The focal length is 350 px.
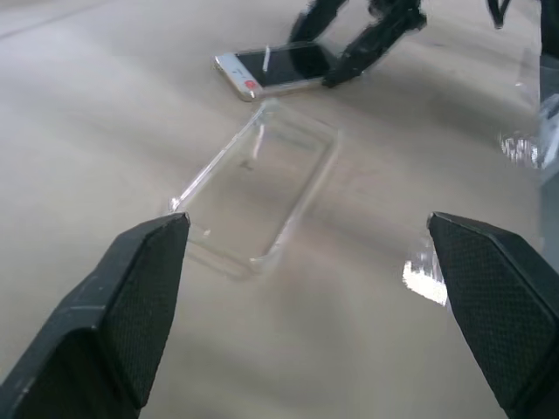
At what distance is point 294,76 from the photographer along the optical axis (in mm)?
269

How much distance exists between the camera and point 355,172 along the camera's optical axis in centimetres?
21.7

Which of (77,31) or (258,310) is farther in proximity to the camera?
(77,31)

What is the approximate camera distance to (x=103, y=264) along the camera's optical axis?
0.065 m

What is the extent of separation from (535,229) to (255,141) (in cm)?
18.5

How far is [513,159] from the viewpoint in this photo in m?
0.257

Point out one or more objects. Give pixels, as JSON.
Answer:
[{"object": "white smartphone", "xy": [278, 69]}, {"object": "clear plastic phone case", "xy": [258, 196]}]

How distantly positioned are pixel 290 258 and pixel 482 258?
0.104 metres

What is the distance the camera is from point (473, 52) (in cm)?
36.1

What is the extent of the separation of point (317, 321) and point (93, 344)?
107 mm

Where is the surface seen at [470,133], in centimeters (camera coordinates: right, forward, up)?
(14.9, 26.7, 6.1)

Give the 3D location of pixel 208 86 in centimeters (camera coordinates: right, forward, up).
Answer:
(-5.2, 25.0, 9.0)

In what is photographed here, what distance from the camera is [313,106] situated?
25.4 cm

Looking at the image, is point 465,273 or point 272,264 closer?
point 465,273

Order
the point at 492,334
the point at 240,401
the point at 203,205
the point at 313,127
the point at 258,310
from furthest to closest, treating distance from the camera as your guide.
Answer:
the point at 313,127
the point at 203,205
the point at 258,310
the point at 240,401
the point at 492,334

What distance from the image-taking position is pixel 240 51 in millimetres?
285

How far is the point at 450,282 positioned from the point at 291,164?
139 millimetres

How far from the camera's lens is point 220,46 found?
28.5 centimetres
